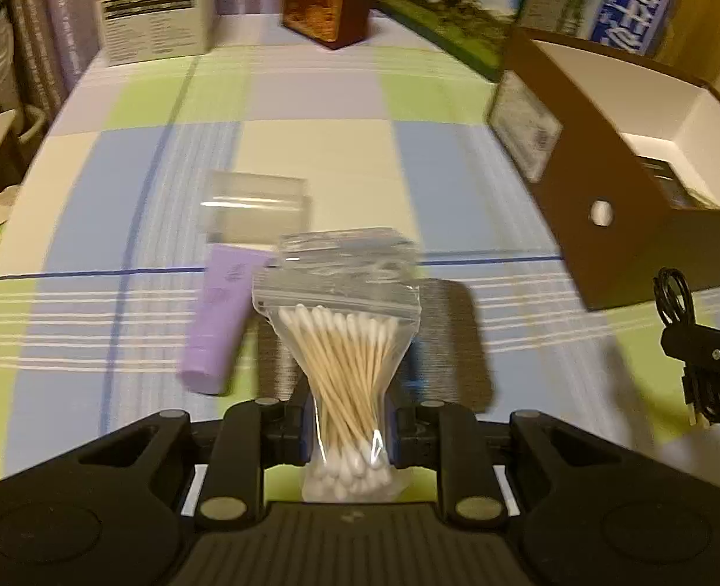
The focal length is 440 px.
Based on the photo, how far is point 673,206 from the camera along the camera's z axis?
21.6 cm

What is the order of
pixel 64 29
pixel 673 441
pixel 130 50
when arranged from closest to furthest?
1. pixel 673 441
2. pixel 130 50
3. pixel 64 29

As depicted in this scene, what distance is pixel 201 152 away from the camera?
1.167ft

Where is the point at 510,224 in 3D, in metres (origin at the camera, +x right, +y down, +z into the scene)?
(0.129, -0.057, 0.356)

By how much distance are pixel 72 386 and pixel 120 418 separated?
43mm

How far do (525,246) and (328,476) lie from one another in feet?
0.920

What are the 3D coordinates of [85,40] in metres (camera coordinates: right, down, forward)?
(-0.918, -0.836, 1.068)

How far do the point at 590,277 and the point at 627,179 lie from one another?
86 millimetres

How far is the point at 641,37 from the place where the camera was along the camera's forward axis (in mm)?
447

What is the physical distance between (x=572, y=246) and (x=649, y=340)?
0.350 feet

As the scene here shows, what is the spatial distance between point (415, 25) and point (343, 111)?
256mm

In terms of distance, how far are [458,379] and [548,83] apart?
257mm

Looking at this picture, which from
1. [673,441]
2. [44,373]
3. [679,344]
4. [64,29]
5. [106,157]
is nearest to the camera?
[679,344]

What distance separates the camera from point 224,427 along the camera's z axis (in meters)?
0.089

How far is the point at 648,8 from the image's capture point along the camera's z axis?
411 mm

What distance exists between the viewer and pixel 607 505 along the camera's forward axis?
0.056 m

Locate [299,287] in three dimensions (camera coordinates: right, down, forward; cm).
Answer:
(-2.3, -0.2, 16.5)

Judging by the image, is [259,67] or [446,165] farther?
[259,67]

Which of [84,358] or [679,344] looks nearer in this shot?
[679,344]

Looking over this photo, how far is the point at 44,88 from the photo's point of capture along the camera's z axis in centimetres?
110.5

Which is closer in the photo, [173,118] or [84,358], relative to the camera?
[84,358]

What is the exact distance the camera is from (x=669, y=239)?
0.243 meters

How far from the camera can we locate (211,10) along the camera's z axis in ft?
1.455
